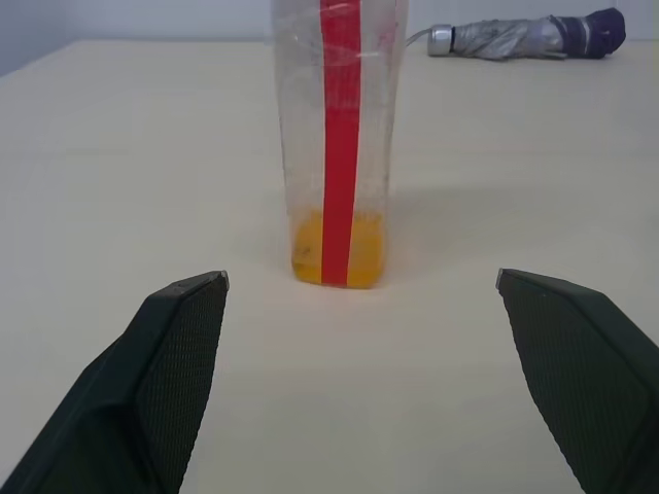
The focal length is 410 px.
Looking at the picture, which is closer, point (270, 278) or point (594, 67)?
point (270, 278)

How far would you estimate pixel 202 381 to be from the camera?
0.08 meters

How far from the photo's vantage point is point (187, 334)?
0.08 meters

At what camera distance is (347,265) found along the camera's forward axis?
0.609 ft

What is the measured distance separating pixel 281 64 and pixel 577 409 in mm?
140

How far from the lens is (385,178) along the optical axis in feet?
0.55

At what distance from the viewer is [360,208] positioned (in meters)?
0.17

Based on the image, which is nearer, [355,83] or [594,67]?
[355,83]

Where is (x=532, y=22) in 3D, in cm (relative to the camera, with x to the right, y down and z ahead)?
(25.7, -28.8, 51.3)

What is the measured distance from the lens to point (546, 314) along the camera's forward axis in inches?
3.25

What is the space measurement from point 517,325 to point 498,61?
52.1cm

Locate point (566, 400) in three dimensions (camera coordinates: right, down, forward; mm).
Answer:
(44, 28, 75)

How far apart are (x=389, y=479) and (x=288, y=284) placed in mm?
95

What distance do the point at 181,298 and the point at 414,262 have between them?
0.468 feet

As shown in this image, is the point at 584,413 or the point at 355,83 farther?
the point at 355,83

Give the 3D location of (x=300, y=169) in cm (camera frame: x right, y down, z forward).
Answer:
(-1.3, -3.3, 16.8)

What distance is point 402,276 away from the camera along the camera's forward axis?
193 mm

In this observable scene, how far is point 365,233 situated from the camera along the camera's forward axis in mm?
179

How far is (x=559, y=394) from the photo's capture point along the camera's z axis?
7.7 centimetres

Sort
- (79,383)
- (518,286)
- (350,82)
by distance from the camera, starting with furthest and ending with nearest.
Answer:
(350,82), (518,286), (79,383)

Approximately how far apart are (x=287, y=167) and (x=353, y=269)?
5.4cm

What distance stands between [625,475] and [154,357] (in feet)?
0.24

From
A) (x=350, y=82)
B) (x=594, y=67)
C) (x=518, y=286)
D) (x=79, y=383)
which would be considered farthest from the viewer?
(x=594, y=67)
